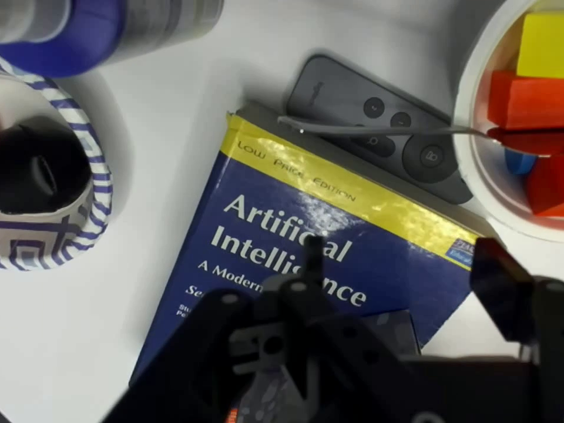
3D dist the grey remote at (374, 111) to the point at (493, 390): 21.1 centimetres
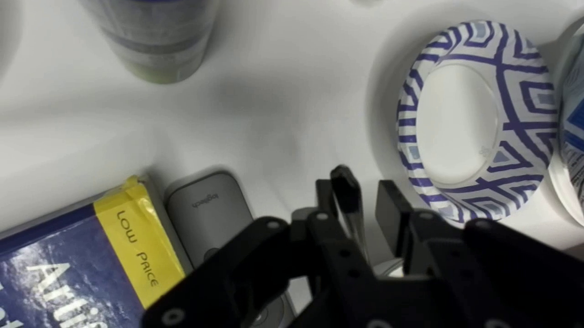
3D dist the gray Logitech remote at (205, 209) to the point at (316, 293): 12.4 centimetres
